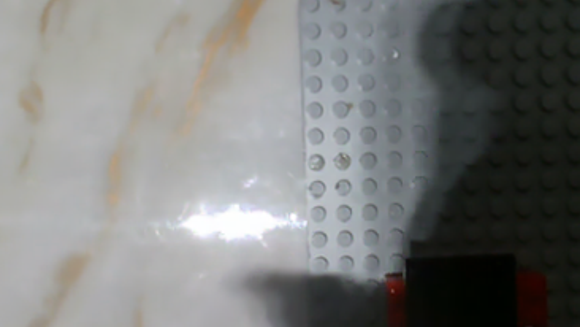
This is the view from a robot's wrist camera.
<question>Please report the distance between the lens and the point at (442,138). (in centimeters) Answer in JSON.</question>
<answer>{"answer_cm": 21.7}</answer>
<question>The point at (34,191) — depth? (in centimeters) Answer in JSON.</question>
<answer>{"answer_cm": 22.8}</answer>
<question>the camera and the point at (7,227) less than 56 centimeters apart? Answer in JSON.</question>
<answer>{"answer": true}</answer>
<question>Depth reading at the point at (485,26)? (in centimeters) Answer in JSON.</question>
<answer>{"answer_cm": 21.6}</answer>
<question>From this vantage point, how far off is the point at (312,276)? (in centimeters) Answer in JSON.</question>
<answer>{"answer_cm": 22.3}</answer>
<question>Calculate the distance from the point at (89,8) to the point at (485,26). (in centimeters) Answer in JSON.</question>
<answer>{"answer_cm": 12.0}</answer>
